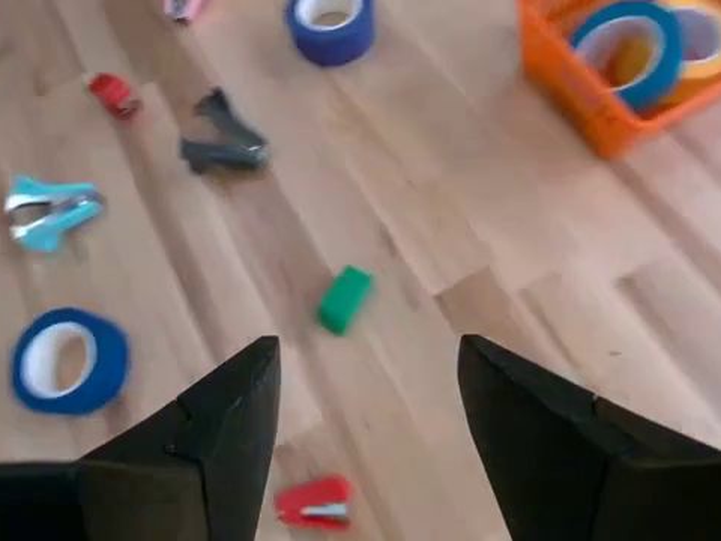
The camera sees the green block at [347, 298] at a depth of 27.4 cm.
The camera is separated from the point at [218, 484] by 6.3 cm.
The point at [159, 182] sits 32.9 cm from the camera.
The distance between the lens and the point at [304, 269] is 30.1 cm.
